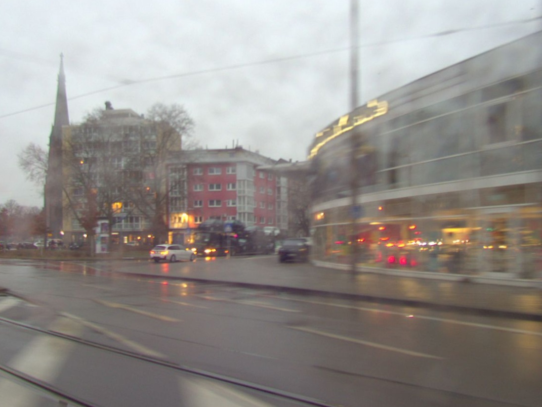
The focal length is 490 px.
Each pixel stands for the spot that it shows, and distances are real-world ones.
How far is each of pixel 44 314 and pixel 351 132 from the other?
16.9 meters

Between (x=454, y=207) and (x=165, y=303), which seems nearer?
(x=165, y=303)

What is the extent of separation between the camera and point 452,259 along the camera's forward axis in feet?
58.6

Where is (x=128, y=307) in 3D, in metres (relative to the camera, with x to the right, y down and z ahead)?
(-3.32, 2.36, 11.12)

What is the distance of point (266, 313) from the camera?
1046 cm

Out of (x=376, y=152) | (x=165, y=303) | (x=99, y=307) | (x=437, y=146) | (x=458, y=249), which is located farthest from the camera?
(x=458, y=249)

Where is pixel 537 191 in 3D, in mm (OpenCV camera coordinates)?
(8259, -327, 16312)

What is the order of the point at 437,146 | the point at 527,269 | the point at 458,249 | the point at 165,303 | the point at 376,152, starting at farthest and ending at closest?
the point at 458,249
the point at 376,152
the point at 437,146
the point at 527,269
the point at 165,303

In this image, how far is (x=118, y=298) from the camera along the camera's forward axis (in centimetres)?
1288

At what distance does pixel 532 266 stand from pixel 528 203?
200 centimetres

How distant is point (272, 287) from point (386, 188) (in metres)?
6.93

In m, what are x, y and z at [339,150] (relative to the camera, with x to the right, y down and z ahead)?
(3.22, -2.45, 24.31)

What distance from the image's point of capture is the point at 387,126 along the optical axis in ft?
71.3

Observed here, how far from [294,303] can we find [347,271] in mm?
10753

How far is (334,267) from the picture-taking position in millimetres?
24888

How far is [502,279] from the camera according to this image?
15.7 m

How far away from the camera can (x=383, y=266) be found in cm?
2261

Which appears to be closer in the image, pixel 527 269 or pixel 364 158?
pixel 527 269

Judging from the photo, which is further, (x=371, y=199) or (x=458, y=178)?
(x=371, y=199)

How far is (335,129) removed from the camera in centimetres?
2449

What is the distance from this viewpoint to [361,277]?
1928 cm

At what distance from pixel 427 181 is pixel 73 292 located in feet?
42.2

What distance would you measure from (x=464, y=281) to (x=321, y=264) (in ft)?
36.2
